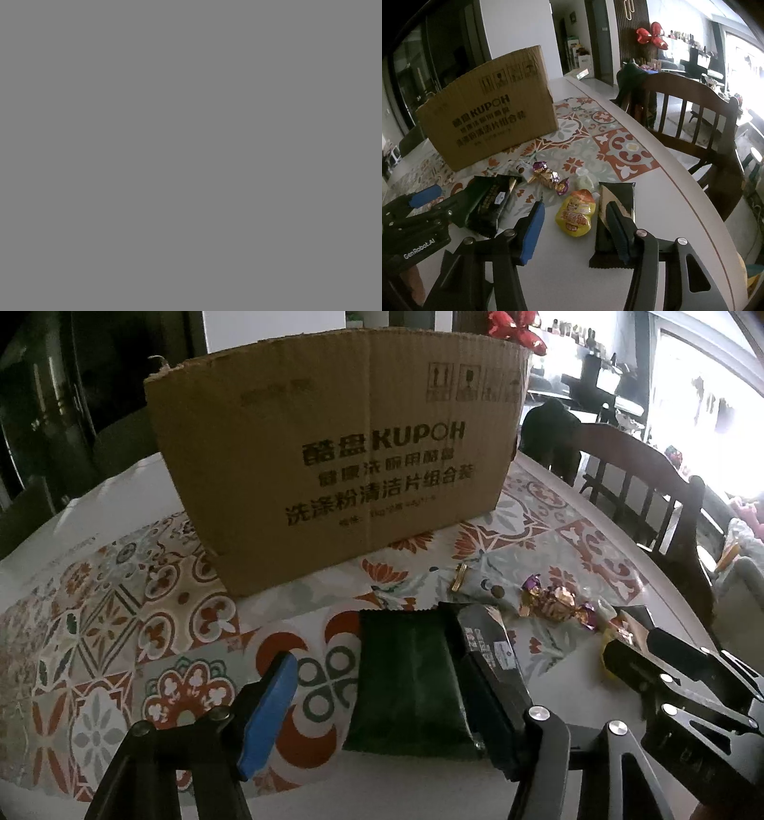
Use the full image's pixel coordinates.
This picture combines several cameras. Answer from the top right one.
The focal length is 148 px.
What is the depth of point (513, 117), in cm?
20.6
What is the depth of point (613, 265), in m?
0.103
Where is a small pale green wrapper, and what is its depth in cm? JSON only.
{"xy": [585, 182], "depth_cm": 16.1}
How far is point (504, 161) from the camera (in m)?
0.223
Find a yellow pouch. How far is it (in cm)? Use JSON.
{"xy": [576, 213], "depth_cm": 12.8}
